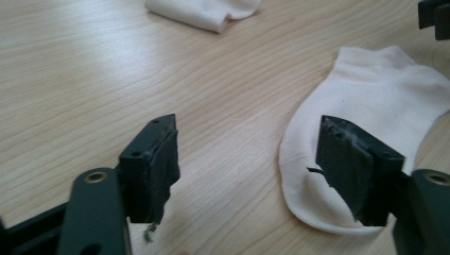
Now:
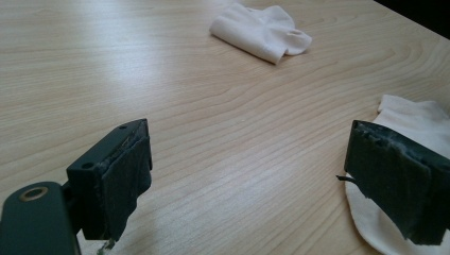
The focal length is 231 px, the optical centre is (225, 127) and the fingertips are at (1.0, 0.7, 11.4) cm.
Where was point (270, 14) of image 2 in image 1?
out of view
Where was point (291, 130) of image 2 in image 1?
[227, 103]
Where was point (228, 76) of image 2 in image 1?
[162, 55]
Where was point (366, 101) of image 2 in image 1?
[322, 58]
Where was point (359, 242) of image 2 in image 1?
[287, 216]
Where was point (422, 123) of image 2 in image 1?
[381, 74]
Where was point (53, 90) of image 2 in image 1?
out of view
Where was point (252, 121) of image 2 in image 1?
[183, 101]
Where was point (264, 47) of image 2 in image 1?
[202, 15]
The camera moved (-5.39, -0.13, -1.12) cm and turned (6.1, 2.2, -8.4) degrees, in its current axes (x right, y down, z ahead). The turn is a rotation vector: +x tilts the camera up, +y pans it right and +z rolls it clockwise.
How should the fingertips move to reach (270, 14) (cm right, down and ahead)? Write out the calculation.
In image 1: out of view, so can't triangulate
Depth ≈ 26.8 cm
Right of the camera = (x − centre x) × depth ÷ focal length = (270 − 225) × 26.8 ÷ 231 = 5.2 cm
Down from the camera = (y − centre y) × depth ÷ focal length = (14 − 127) × 26.8 ÷ 231 = -13.1 cm
From the fingertips = (right, down, depth) − fingertips = (5.2, -13.1, 26.8) − (1.0, 0.7, 11.4) = (4.2, -13.8, 15.4) cm
Would closing now pinch that exact spot? no
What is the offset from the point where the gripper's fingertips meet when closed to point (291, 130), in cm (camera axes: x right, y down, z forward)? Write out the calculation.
In image 1: (227, 103)
Lens distortion: small
With the camera's turn undone = (227, 103) rotated by (-6.1, -2.2, 8.4) degrees = (220, 127)
Disparity in x = 220 − 291 = -71 px
Pixels from centre = 220 − 225 = -5 px
Depth = (focal length × move right − pixels from centre × move ahead) ÷ disparity = (231 × (-5.39) − (-5) × (-1.12)) ÷ (-71) = (-1245.09 − 5.6) ÷ (-71) = -1250.69 ÷ (-71) = 17.6 cm
Right of the camera = (x − centre x) × depth ÷ focal length = (291 − 225) × 17.6 ÷ 231 = 5.0 cm
Down from the camera = (y − centre y) × depth ÷ focal length = (130 − 127) × 17.6 ÷ 231 = 0.2 cm
From the fingertips = (right, down, depth) − fingertips = (5.0, 0.2, 17.6) − (1.0, 0.7, 11.4) = (4.0, -0.5, 6.2) cm
Would closing now pinch that exact spot? no
